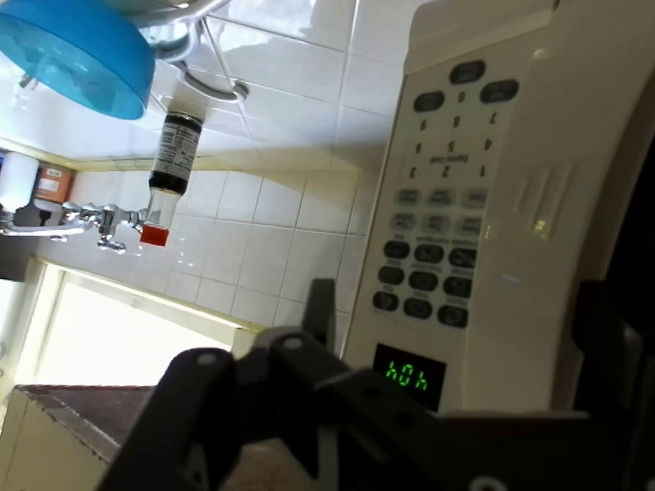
If you measured straight from the grey-buttoned keypad at 439,219 to the green-lit display at 408,376 with a ruler, what would you get? Measure in centimetres.

About 6.8 cm, straight-line.

Estimate the camera's range to pixel 307,31. Measure in centimetres.

I'd say 35.2 cm.

I want to know how far the green-lit display at 408,376 is from the camera. Measure in centimetres.

20.8 cm or so.

Compare pixel 557,61 with the grey-buttoned keypad at 439,219: which one is closer to the camera?

Pixel 557,61 is closer to the camera.

Could you work out the distance between pixel 626,26 and pixel 412,341? Measure in centimetres.

Around 13.9 cm.

Kindly provide the distance between pixel 260,123 and pixel 479,249. Measure in centimetres.

Close to 47.1 cm.

